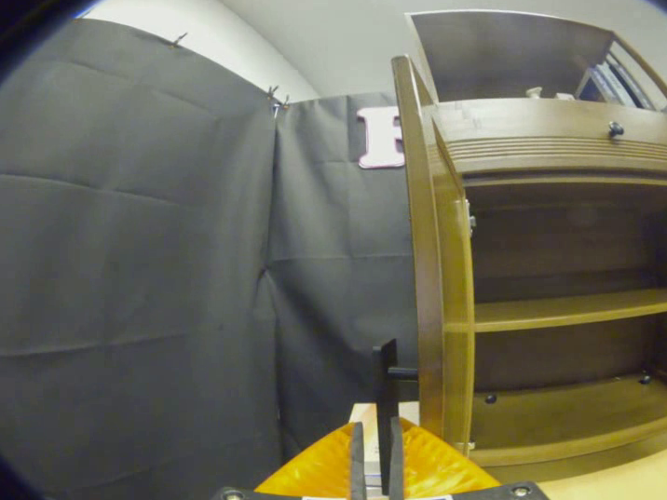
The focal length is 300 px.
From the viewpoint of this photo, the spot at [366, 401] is 96 cm away.
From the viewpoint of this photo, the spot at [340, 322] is 101 cm away.
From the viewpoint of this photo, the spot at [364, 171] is 112 cm away.
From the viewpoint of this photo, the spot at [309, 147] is 120 cm away.
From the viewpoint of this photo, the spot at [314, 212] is 110 cm away.
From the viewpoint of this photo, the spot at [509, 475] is 29 cm away.
